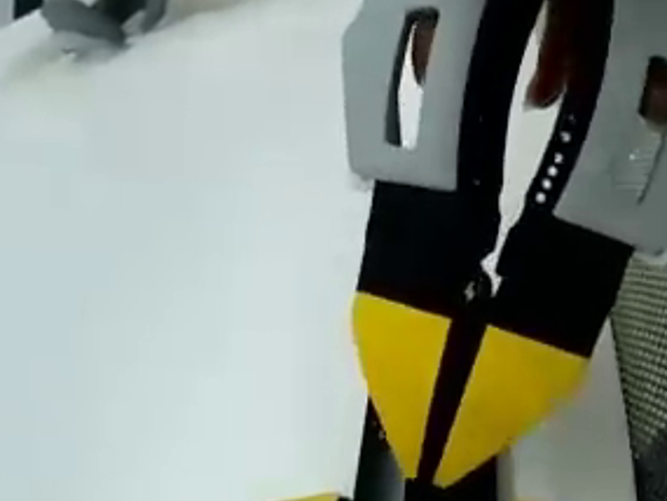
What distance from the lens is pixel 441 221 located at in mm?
102

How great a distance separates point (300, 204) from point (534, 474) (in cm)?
15.7

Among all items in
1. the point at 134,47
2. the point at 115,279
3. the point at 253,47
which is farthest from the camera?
the point at 134,47

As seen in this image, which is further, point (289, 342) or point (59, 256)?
point (59, 256)

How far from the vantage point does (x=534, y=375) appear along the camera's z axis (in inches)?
3.97

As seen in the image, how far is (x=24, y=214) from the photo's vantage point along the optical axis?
0.847ft

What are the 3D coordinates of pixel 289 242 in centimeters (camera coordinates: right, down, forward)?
(-1.9, -0.3, 21.5)

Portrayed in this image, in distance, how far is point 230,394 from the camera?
160 millimetres

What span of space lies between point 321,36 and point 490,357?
407mm

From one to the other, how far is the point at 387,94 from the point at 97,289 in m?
0.165

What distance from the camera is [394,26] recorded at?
0.095 m

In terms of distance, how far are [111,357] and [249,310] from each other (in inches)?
2.31

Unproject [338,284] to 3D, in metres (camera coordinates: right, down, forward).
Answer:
(0.002, 0.013, 0.194)

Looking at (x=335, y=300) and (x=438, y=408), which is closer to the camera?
(x=438, y=408)

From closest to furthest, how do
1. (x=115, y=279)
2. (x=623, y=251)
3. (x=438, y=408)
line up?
(x=623, y=251)
(x=438, y=408)
(x=115, y=279)

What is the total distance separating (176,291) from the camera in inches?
7.82

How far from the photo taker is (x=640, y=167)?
81 millimetres

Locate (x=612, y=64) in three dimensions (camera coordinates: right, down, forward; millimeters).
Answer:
(50, -35, 77)

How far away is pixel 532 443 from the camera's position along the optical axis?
13.4cm

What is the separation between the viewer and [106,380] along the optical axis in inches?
6.59

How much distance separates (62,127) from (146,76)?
95 millimetres

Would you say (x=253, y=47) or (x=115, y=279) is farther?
(x=253, y=47)

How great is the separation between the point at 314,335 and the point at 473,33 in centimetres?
12.0
